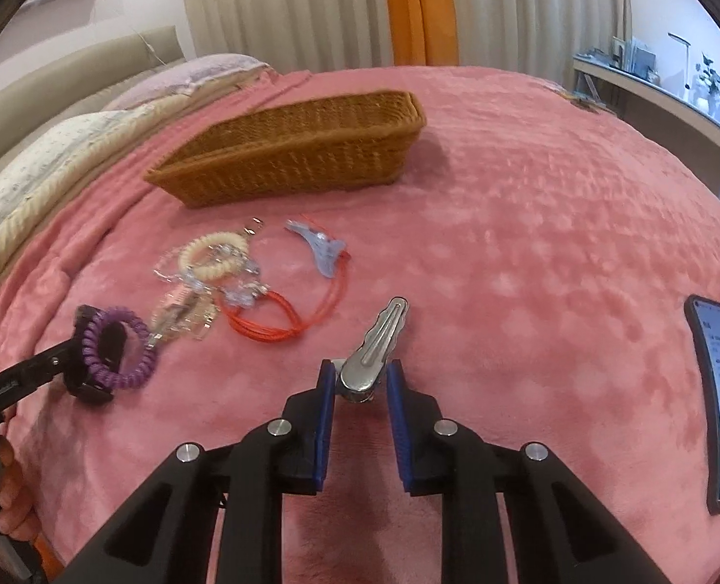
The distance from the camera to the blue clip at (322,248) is 192 mm.
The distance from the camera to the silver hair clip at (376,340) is 128 mm.
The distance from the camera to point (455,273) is 171 mm.
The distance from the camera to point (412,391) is 96 mm.
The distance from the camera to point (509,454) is 65 mm.
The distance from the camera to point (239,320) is 160 mm.
